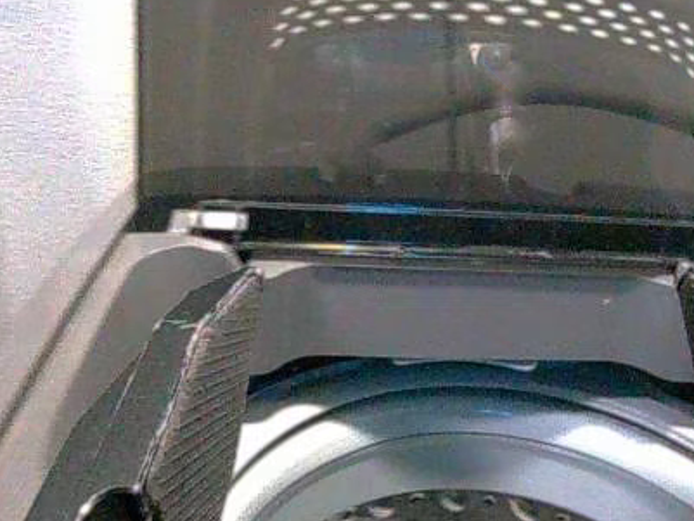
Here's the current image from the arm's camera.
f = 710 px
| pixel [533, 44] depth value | 16.6 in. |
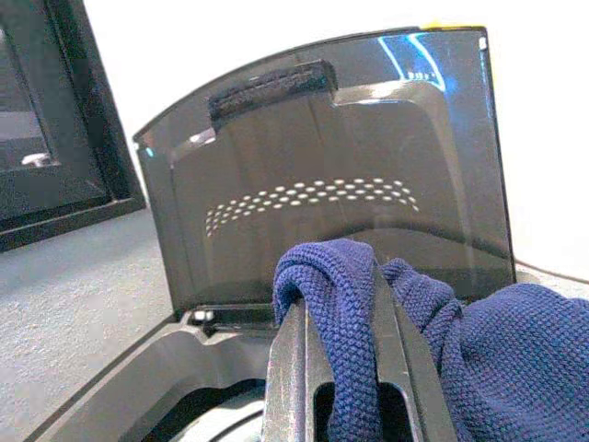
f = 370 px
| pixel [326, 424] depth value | 2.6 in. |
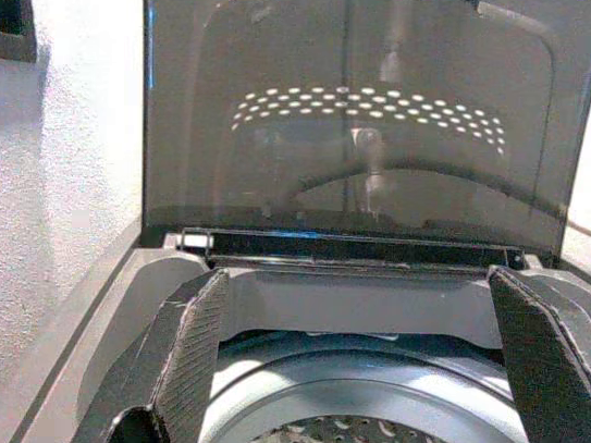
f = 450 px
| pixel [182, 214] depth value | 16.4 in. |
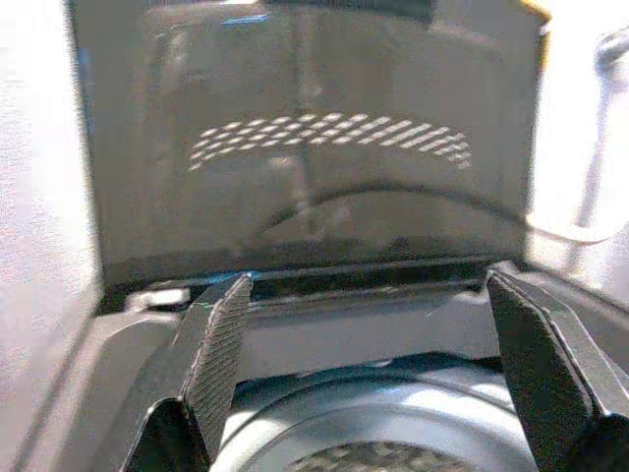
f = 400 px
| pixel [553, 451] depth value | 2.9 in. |
